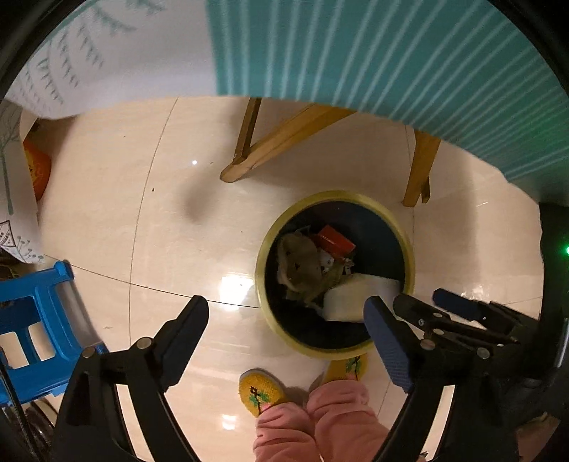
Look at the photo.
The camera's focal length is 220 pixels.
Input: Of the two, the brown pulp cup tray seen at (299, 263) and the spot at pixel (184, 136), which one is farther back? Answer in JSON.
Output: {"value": "spot at pixel (184, 136)"}
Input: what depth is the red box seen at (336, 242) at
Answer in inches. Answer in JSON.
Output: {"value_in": 16.0}
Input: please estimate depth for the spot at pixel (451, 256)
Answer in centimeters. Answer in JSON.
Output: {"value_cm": 55.4}
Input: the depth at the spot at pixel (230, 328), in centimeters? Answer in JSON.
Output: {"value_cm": 48.6}
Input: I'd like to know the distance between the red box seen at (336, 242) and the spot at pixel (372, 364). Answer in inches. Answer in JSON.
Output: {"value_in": 15.2}
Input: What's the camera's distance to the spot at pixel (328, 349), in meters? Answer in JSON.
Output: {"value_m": 0.274}
